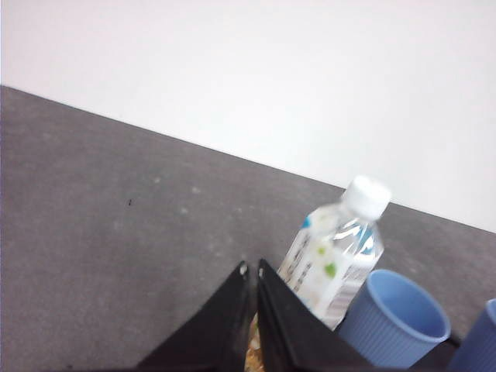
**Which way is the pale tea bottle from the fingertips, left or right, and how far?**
Around 2.3 inches to the right.

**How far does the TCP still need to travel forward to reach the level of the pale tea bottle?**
Roughly 4.6 inches ahead of the tips.

